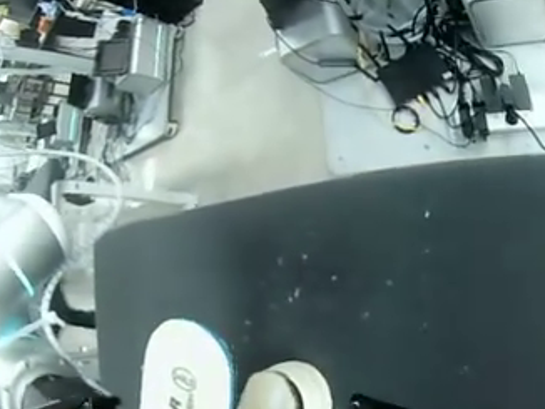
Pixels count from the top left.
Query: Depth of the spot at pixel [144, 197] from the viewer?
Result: 1521 mm
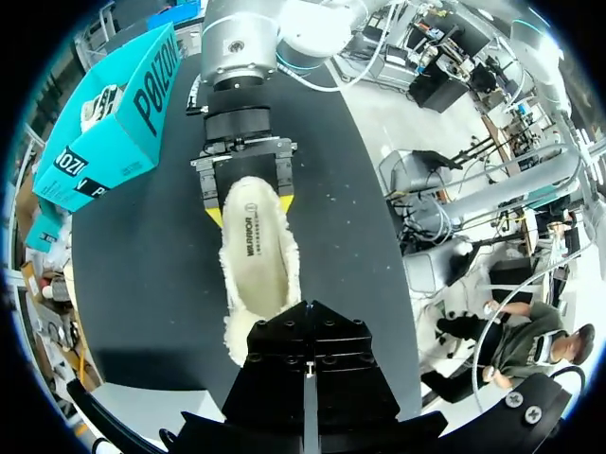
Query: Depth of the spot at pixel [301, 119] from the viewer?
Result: 343 mm
